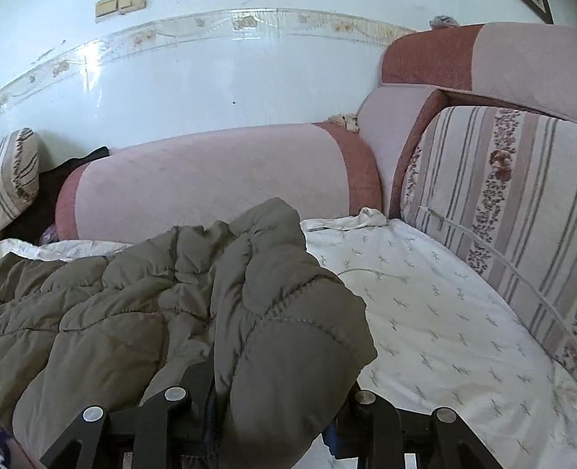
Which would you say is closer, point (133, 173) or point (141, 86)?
point (133, 173)

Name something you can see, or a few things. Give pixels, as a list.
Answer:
- olive quilted jacket (100, 314)

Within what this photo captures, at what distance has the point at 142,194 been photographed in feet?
1.728

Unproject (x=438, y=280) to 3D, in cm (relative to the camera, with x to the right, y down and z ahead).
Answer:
(26.0, 7.1, 42.7)

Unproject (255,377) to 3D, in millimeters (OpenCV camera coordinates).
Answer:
(-9, 41, 73)

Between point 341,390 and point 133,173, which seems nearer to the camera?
point 341,390

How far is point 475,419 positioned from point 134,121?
3.279 ft

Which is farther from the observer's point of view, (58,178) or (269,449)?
(58,178)

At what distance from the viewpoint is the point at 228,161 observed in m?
0.573

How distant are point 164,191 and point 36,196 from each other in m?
0.426

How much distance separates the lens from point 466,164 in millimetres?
442

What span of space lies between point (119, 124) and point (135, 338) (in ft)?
2.649

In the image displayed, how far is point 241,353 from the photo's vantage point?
80mm

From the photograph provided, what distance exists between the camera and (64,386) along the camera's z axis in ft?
0.363

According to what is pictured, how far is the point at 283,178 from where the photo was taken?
588 mm

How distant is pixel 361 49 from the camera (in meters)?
0.748

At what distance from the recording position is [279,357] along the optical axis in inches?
2.90

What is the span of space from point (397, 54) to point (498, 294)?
28.66 inches
